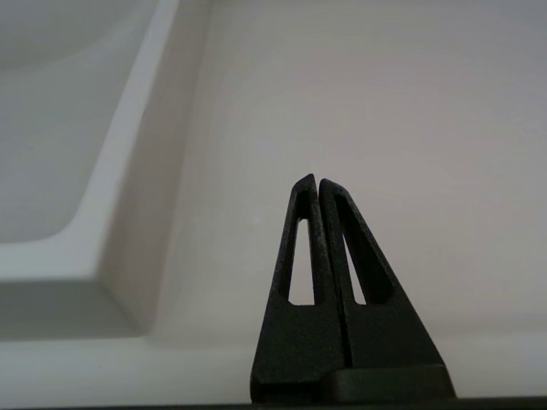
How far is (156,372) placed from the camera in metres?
0.187

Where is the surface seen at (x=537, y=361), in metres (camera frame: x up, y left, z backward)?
(-0.078, -0.132, -0.173)

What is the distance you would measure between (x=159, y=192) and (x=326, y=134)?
0.133 meters

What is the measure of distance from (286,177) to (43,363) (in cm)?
17.5

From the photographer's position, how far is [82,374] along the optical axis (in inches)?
7.45

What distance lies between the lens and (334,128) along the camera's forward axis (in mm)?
282

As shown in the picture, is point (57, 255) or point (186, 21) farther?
point (186, 21)

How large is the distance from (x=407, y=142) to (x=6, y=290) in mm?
251

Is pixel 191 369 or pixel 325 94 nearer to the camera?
pixel 191 369

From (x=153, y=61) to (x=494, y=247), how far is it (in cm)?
23.0

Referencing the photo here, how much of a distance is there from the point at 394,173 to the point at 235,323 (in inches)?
5.72

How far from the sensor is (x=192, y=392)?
0.588 ft

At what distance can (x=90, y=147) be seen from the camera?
0.299 metres

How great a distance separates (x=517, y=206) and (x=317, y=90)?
17.6cm

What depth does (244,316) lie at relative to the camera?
0.659ft

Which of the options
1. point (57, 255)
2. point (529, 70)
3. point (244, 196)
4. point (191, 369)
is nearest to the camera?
point (57, 255)

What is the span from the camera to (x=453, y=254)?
0.698 ft

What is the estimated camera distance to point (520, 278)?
20.1 cm

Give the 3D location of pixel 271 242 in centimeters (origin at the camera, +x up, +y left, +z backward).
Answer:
(-2.3, 0.1, -22.7)

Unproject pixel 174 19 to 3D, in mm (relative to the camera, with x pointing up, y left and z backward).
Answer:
(123, 65, -245)

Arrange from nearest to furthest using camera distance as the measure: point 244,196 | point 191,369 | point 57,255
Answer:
point 57,255, point 191,369, point 244,196

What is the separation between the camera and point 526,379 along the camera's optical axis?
0.554 feet

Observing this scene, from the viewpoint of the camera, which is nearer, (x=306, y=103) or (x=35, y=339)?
(x=35, y=339)
